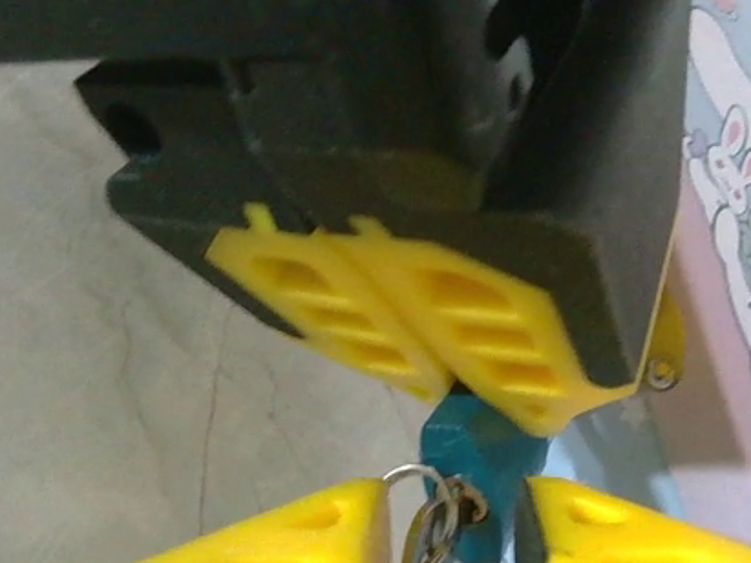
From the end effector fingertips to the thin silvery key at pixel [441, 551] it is 5 millimeters.
